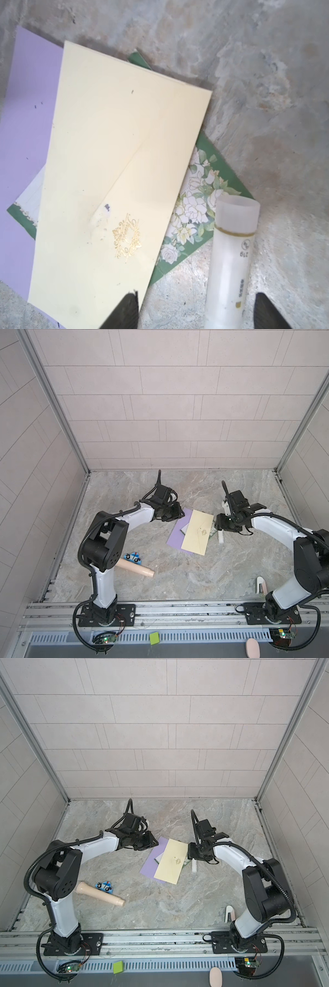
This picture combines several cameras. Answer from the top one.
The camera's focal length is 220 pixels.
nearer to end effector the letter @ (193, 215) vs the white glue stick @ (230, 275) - The white glue stick
